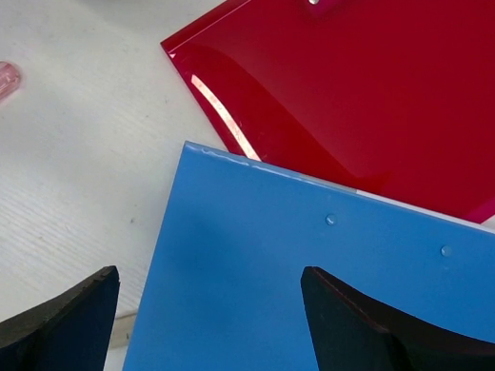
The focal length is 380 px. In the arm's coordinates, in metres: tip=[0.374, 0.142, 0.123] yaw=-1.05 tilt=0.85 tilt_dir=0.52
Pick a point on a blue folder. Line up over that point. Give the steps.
Blue folder: pixel (286, 368)
Where the gripper would land: (211, 252)
Offset right in the picture ≈ 0.053 m
Offset up in the picture ≈ -0.085 m
Picture right, in the arm's axes = (cos(yaw), sin(yaw)) = (cos(-1.05), sin(-1.05)) = (0.498, -0.867)
Picture up, in the arm's axes = (-sin(yaw), cos(yaw)) = (0.867, 0.498)
Move = offset right * picture right + offset up * picture up = 0.053 * (0.498, -0.867) + (-0.085) * (0.867, 0.498) = (-0.047, -0.088) m
Goal = tip + move = (0.374, 0.142) + (-0.047, -0.088) = (0.327, 0.054) m
Length of the move = sqrt((-0.047)^2 + (-0.088)^2) = 0.100 m
Lined up before moving (within 0.02 m)? 0.100 >= 0.02, so no
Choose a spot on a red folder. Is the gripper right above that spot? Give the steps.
Red folder: pixel (362, 92)
Where the gripper would land: (211, 252)
Offset right in the picture ≈ 0.114 m
Offset up in the picture ≈ 0.117 m
Picture right, in the arm's axes = (cos(yaw), sin(yaw)) = (cos(-1.05), sin(-1.05)) = (0.498, -0.867)
Picture up, in the arm's axes = (-sin(yaw), cos(yaw)) = (0.867, 0.498)
Move = offset right * picture right + offset up * picture up = 0.114 * (0.498, -0.867) + 0.117 * (0.867, 0.498) = (0.158, -0.041) m
Goal = tip + move = (0.374, 0.142) + (0.158, -0.041) = (0.532, 0.101) m
Length of the move = sqrt(0.158^2 + (-0.041)^2) = 0.163 m
Lined up (within 0.02 m)? 0.163 >= 0.02, so no
